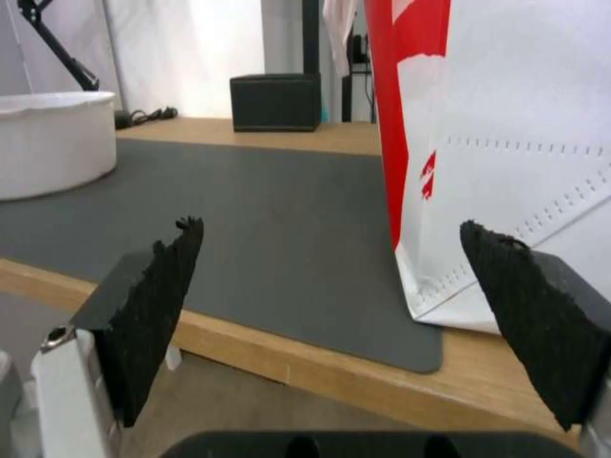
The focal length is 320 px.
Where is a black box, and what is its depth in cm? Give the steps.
Location: (268, 102)
Opposite edges: (231, 103), (320, 102)
Size in pixels = sqrt((320 - 231)**2 + (103 - 102)**2) = 89 px
True size ~ 21.3 cm
Distance from the camera = focal length * true size / size in pixels = 320 * 21.3 / 89 = 76.6 cm
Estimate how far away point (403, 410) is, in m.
0.225
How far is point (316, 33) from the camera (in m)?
0.921
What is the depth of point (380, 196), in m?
0.444
